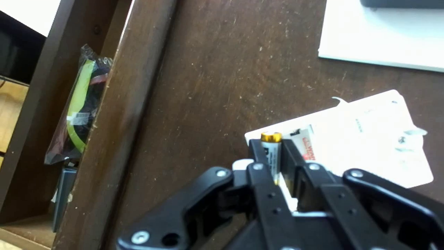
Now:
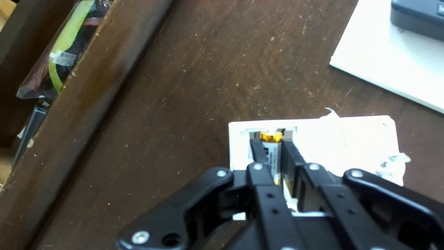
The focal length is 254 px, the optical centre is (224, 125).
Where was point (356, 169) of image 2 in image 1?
moved
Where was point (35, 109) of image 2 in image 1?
[63, 171]
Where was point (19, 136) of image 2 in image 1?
[53, 200]
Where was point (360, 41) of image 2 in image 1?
[340, 29]
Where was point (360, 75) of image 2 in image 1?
[349, 58]
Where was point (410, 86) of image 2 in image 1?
[398, 55]
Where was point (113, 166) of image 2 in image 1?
[147, 201]
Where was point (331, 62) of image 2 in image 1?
[319, 54]
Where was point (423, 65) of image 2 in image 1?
[404, 34]
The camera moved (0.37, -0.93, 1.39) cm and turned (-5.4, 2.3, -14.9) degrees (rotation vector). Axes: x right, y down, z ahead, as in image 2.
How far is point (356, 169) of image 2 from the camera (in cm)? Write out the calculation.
Match in image 1: it moved, so can't triangulate
Depth: about 12.3 cm
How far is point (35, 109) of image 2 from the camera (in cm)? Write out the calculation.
Match in image 1: (63, 171)
Lens distortion: small
Corrected for the turn = (63, 171) rotated by (5.4, -2.3, 14.9) degrees = (46, 103)
Parallax in x = 46 - 35 = 11 px
Pixels from centre = 46 - 224 = -178 px
Depth = (focal length * move right - pixels from centre * move ahead) / parallax = (254 * 0.37 - (-178) * 1.39) / 11 = (93.98 - (-247.42)) / 11 = 341.4 / 11 = 31.0 cm
